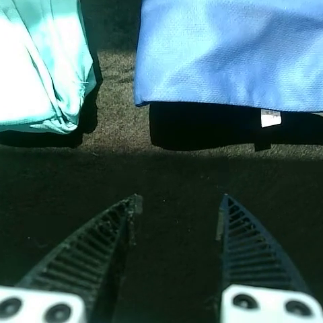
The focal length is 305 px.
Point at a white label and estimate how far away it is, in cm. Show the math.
Position in the image: (269, 119)
Opposite edges: (260, 118), (281, 118)
Size in the image = 281 - 260 = 21 px
Physical size ≈ 1.5 cm
Depth = focal length · physical size / size in the image = 305 · 1.5 / 21 = 21.8 cm
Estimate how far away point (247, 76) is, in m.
0.196
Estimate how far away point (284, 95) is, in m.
0.201
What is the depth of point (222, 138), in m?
0.250
